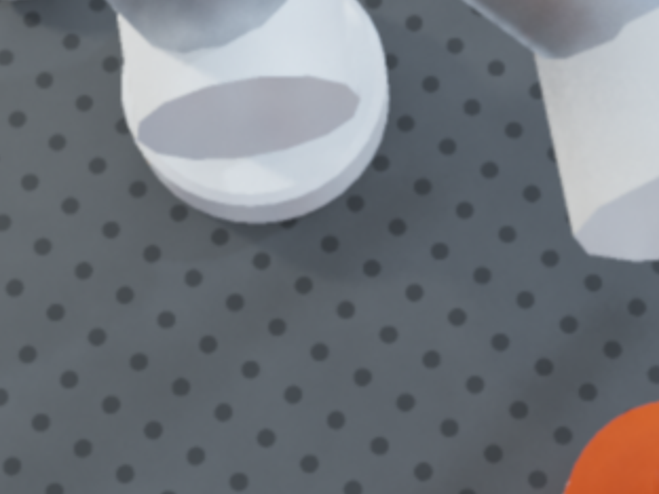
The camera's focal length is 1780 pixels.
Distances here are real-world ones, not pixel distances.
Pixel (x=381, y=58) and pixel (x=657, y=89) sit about 42cm from each other.
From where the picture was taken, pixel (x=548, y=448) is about 76cm away.
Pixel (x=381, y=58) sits 78cm from the camera.
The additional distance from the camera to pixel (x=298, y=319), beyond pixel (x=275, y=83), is 12cm.
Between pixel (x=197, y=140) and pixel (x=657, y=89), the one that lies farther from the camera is pixel (x=197, y=140).
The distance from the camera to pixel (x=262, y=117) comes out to 69cm.
